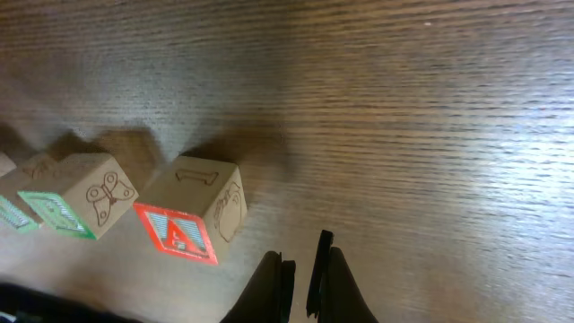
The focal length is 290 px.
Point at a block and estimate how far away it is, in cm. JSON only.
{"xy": [190, 206], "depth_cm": 10.1}
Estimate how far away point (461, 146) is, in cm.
9.0
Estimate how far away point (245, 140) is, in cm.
11.4
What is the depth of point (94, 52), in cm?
11.0
